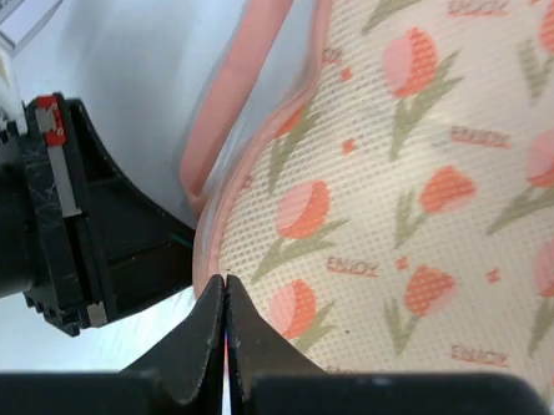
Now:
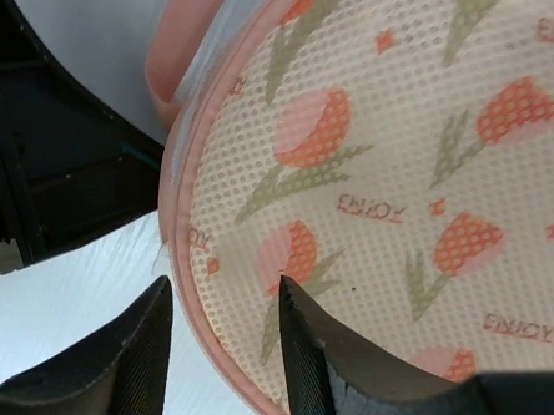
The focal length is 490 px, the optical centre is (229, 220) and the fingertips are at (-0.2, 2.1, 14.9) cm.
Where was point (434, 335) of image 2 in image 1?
[414, 367]
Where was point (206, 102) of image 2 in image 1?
[225, 195]
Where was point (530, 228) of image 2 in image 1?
[475, 275]
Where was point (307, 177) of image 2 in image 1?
[303, 246]
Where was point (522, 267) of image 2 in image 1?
[474, 306]
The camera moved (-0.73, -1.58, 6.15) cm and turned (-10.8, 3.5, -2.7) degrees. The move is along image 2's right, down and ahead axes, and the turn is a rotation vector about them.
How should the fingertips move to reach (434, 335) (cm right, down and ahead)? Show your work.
Match in image 1: (414, 367)
Lens distortion: small
Without the rotation = (414, 367) rotated by (10.8, -3.5, 2.7) degrees = (370, 276)
Parallax in x = 370 - 434 = -64 px
Pixels from centre = 370 - 229 = 141 px
Depth = (focal length * move right - pixels from centre * move ahead) / parallax = (490 * (-0.73) - 141 * 6.15) / (-64) = (-357.7 - 867.15) / (-64) = -1224.85 / (-64) = 19.1 cm
Right of the camera = (x - centre x) * depth / focal length = (434 - 229) * 19.1 / 490 = 8.0 cm
Down from the camera = (y - centre y) * depth / focal length = (335 - 220) * 19.1 / 490 = 4.5 cm
From the fingertips = (right, down, depth) - fingertips = (8.0, 4.5, 19.1) - (-0.2, 2.1, 14.9) = (8.2, 2.4, 4.2) cm
Is that point where the fingertips would close? no
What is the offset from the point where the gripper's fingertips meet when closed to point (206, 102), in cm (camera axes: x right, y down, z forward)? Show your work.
Match in image 1: (225, 195)
Lens distortion: small
Without the rotation = (225, 195) rotated by (10.8, -3.5, 2.7) degrees = (198, 99)
Parallax in x = 198 - 206 = -8 px, too small to triangulate
Depth ~ 18.2 cm
Right of the camera = (x - centre x) * depth / focal length = (206 - 229) * 18.2 / 490 = -0.9 cm
Down from the camera = (y - centre y) * depth / focal length = (102 - 220) * 18.2 / 490 = -4.4 cm
From the fingertips = (right, down, depth) - fingertips = (-0.9, -4.4, 18.2) - (-0.2, 2.1, 14.9) = (-0.7, -6.5, 3.3) cm
Is that point where the fingertips would close? no
